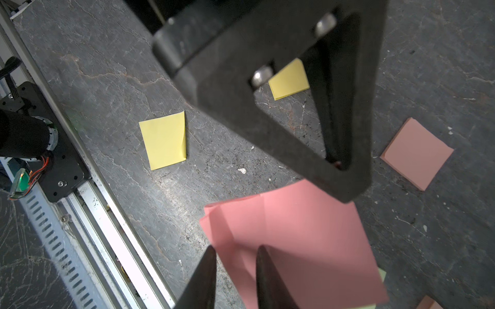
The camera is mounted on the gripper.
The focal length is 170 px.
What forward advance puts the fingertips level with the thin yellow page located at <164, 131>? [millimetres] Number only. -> 208
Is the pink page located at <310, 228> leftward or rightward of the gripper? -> right
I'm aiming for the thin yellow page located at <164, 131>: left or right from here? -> left
